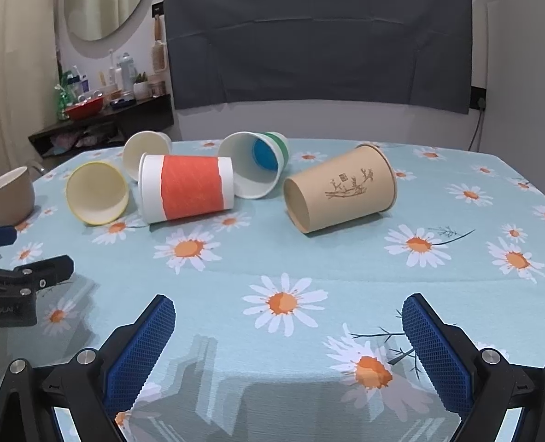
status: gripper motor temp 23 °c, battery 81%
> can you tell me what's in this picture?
several paper cups lie on their sides on a light blue flowery table, with black and blue gripper fingers in front and a dark cloth hanging behind.
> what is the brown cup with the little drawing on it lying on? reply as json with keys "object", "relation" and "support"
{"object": "brown cup", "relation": "on", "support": "table"}
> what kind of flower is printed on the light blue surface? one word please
daisy
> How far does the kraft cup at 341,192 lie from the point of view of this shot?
22.6 cm
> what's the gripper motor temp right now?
23 °c
